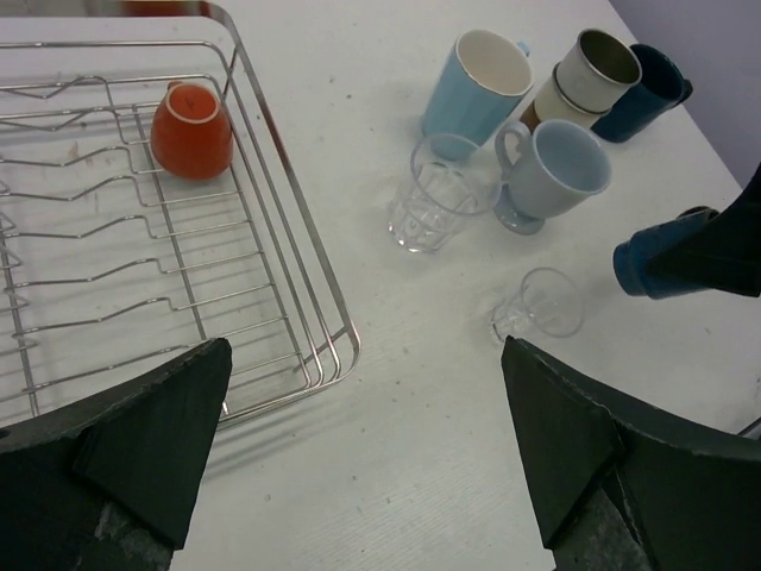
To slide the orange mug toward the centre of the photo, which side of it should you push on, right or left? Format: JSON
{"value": "left"}
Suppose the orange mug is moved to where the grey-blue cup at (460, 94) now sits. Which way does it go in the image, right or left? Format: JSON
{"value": "right"}
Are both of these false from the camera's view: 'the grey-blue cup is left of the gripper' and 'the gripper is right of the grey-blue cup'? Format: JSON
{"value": "yes"}
